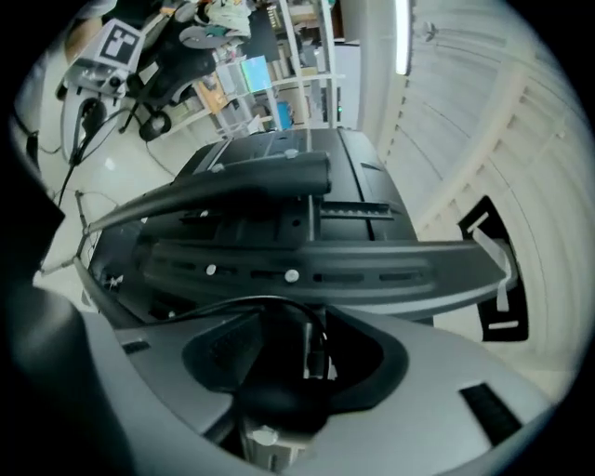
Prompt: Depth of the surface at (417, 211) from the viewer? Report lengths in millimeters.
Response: 1586 millimeters.

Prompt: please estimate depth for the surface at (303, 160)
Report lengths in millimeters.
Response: 132 millimeters.

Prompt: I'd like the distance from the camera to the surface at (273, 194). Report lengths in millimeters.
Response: 151 millimeters.

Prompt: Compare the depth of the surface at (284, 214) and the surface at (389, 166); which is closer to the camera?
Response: The surface at (284, 214).

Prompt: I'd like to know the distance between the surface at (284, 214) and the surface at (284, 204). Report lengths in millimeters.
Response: 16 millimeters.

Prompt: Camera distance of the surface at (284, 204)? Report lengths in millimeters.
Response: 170 millimeters.

